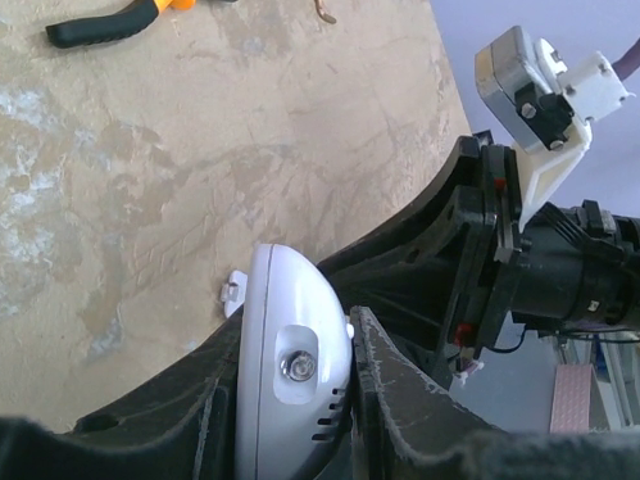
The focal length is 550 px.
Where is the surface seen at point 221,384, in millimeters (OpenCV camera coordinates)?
(-16, 24, 92)

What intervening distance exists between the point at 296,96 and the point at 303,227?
9.3 cm

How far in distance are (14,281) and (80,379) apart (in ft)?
0.15

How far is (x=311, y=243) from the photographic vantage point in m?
0.37

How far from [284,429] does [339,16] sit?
419 mm

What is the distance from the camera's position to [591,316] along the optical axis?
264 millimetres

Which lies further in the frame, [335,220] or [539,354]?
[539,354]

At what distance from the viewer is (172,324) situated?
0.27m

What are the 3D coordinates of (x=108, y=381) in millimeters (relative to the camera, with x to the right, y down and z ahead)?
(-89, 60, 237)

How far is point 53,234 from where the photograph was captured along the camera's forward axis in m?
0.23

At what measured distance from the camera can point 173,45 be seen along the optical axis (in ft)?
0.96

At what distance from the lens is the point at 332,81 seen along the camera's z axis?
42.6cm

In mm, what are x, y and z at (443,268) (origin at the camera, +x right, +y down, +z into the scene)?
(58, 13, 259)

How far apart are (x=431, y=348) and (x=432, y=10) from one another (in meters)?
0.48

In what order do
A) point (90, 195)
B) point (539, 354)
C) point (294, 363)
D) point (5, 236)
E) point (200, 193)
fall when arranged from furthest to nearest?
1. point (539, 354)
2. point (200, 193)
3. point (90, 195)
4. point (5, 236)
5. point (294, 363)

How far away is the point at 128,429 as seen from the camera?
0.07m

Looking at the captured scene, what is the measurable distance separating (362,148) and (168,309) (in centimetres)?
23.9

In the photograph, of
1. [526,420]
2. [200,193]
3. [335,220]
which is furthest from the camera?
[526,420]

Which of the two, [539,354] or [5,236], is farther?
[539,354]

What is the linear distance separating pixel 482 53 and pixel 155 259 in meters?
0.18

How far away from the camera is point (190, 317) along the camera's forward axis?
27.8cm

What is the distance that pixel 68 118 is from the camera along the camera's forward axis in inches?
9.35

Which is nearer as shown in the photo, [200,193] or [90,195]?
[90,195]
